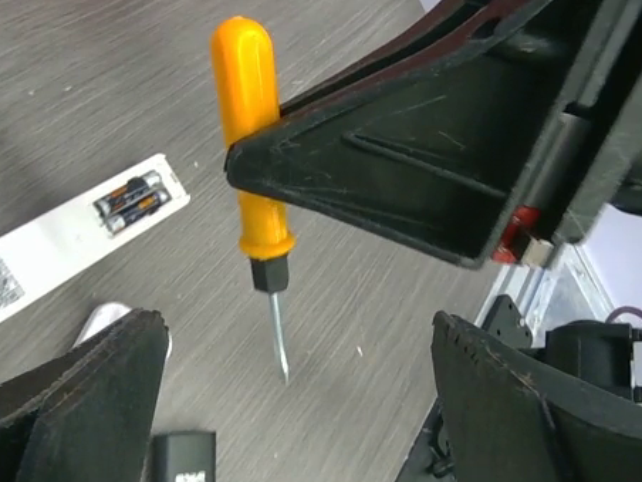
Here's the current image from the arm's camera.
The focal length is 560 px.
I want to know the distance between the gripper fingertips and the screwdriver. Measure in centimeters. A rough figure will do.
=> 8 cm
